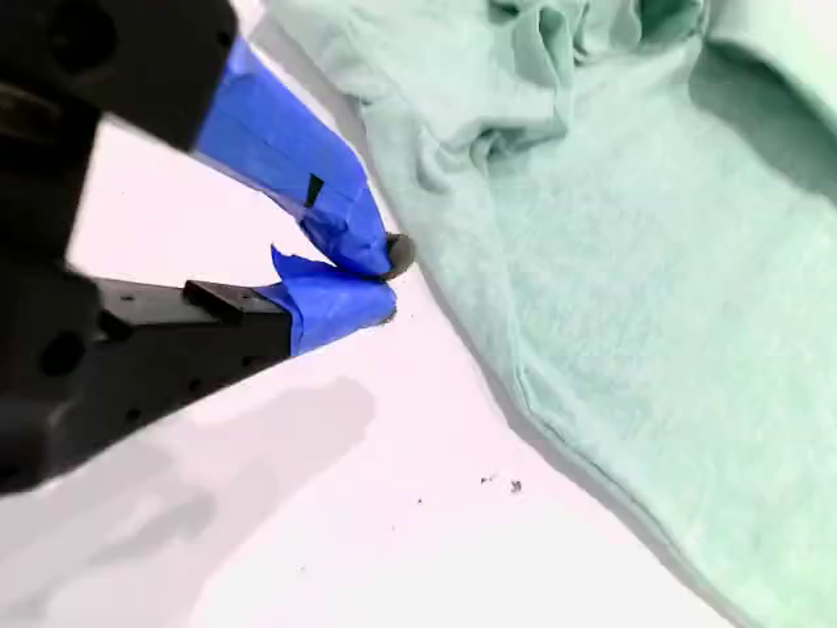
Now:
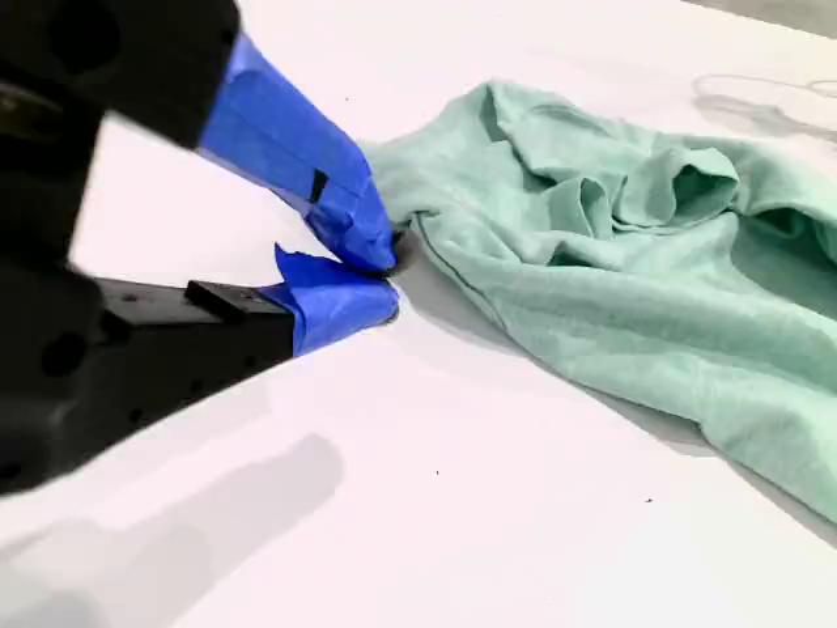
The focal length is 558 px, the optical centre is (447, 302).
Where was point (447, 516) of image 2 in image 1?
[410, 390]
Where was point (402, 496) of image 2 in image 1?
[372, 377]
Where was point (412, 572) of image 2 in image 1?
[383, 433]
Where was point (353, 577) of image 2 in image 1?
[336, 440]
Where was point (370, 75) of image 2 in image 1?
out of view
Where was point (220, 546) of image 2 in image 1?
[227, 424]
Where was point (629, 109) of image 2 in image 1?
out of view
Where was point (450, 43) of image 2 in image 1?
out of view
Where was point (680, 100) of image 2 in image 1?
out of view
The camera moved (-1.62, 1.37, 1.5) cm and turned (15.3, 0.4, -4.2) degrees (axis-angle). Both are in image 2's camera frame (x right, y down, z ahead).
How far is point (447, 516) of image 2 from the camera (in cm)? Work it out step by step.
Same point in image 1: (410, 390)
Lens distortion: too large to triangulate
Depth ≈ 14.2 cm
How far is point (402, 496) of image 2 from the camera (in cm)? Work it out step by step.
Same point in image 1: (372, 377)
Lens distortion: too large to triangulate
Depth ≈ 14.5 cm
